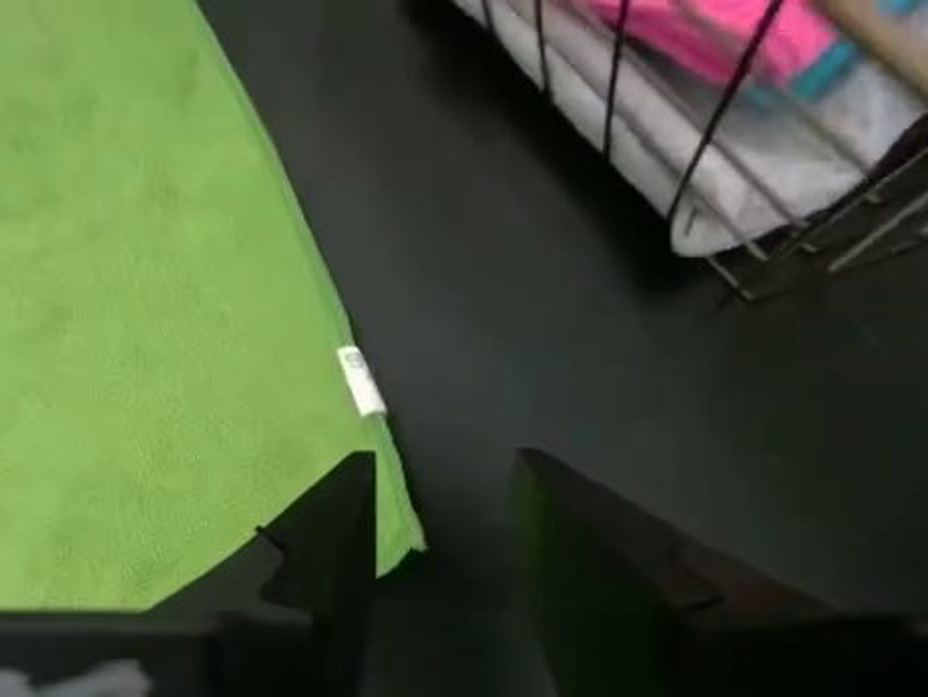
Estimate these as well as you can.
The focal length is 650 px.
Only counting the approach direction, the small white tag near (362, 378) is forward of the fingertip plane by 9.2 centimetres.
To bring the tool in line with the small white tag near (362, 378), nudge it left.
